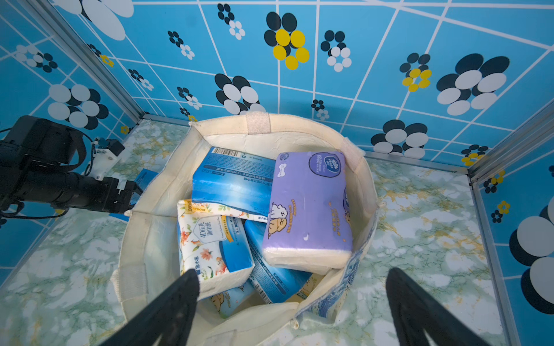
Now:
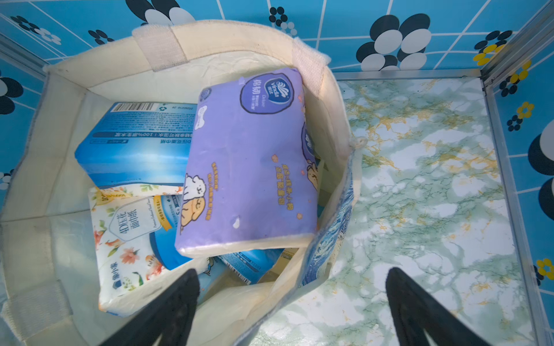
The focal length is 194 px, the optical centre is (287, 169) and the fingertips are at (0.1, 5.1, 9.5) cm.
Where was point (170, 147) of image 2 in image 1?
[249, 183]
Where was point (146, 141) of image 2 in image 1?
[235, 176]
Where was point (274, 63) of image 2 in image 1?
[325, 145]
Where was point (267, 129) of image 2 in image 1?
[326, 185]
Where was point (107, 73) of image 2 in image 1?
[219, 130]
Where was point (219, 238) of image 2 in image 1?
[294, 245]
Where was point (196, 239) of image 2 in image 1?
[279, 243]
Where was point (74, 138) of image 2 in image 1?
[185, 165]
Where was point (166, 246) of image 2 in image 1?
[229, 253]
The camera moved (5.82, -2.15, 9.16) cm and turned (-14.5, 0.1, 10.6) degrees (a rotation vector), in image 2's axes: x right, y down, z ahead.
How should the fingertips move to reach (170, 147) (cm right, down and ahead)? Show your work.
Same point in image 1: (249, 183)
Lens distortion: small
Without the rotation = (249, 183) rotated by (14.5, -0.1, -10.6) degrees = (247, 141)
Parallax in x = 247 − 170 = 77 px
Pixels from centre = 247 − 287 = -40 px
Depth = (focal length × move right − pixels from centre × move ahead) / parallax = (194 × 5.82 − (-40) × 9.16) / 77 = (1129.08 − (-366.4)) / 77 = 1495.48 / 77 = 19.4 cm
Right of the camera ≈ -11.8 cm
Down from the camera ≈ -2.1 cm
Offset = (right, down, depth) − fingertips = (-11.8, -2.1, 19.4) − (0.1, 5.1, 9.5) = (-11.9, -7.2, 9.9) cm
Would the fingertips close on that exact spot? no
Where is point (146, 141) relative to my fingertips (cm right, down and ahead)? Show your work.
Same point in image 1: (235, 176)
Lens distortion: small
Without the rotation = (235, 176) rotated by (14.5, -0.1, -10.6) degrees = (231, 136)
Parallax in x = 231 − 146 = 85 px
Pixels from centre = 231 − 287 = -56 px
Depth = (focal length × move right − pixels from centre × move ahead) / parallax = (194 × 5.82 − (-56) × 9.16) / 85 = (1129.08 − (-512.96)) / 85 = 1642.04 / 85 = 19.3 cm
Right of the camera ≈ -14.1 cm
Down from the camera ≈ -2.6 cm
Offset = (right, down, depth) − fingertips = (-14.1, -2.6, 19.3) − (0.1, 5.1, 9.5) = (-14.2, -7.7, 9.8) cm
Would the fingertips close on that exact spot? no
